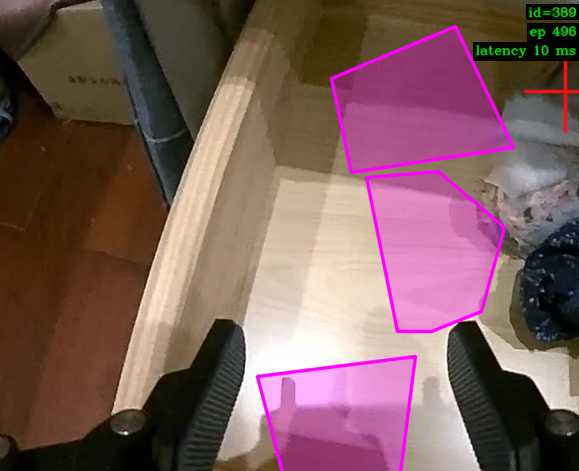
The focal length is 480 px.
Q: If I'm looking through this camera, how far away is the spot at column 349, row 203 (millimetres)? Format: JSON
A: {"estimate_mm": 249}
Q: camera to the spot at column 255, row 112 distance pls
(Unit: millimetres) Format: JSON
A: {"estimate_mm": 201}
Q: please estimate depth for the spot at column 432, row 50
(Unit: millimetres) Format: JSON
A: {"estimate_mm": 280}
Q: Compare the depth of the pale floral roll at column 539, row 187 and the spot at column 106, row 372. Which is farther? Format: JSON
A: {"estimate": "spot at column 106, row 372"}
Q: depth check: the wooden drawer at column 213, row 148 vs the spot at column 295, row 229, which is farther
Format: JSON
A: {"estimate": "spot at column 295, row 229"}
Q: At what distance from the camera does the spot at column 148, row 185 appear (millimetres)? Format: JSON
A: {"estimate_mm": 664}
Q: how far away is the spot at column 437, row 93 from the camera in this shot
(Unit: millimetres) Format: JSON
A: {"estimate_mm": 268}
